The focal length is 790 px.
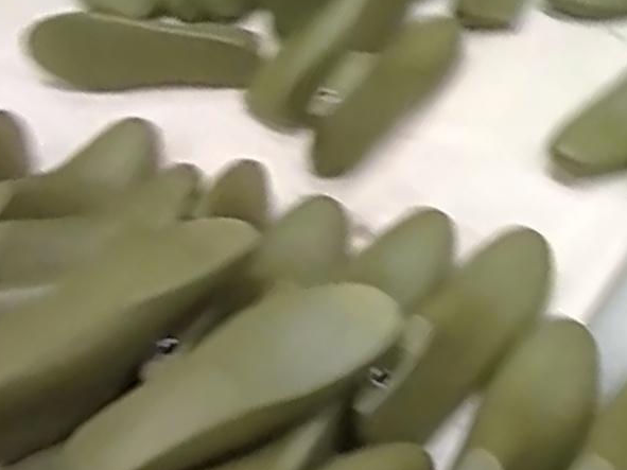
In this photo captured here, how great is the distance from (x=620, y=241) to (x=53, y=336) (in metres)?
0.486

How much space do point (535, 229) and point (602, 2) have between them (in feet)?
1.385

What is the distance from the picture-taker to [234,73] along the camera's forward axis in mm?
947

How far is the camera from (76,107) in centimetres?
97.0

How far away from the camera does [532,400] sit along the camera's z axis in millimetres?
597

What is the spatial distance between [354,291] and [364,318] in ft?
0.069

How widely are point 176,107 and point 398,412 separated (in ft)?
1.573

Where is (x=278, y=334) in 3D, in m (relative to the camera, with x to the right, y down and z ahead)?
(-0.022, 0.071, 0.568)

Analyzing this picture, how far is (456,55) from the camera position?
3.065 ft

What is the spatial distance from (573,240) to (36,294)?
455 millimetres

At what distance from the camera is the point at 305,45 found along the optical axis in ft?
2.951

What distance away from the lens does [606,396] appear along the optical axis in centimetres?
59.8

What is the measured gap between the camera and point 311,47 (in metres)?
0.895

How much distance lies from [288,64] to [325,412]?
46.6 cm

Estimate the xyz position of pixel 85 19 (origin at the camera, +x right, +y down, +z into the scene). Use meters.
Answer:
(-0.242, -0.233, 0.944)

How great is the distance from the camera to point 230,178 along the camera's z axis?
2.416 feet

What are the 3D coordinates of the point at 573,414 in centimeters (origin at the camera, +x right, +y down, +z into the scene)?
(20.3, 13.9, 58.7)

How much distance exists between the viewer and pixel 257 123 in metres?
0.891
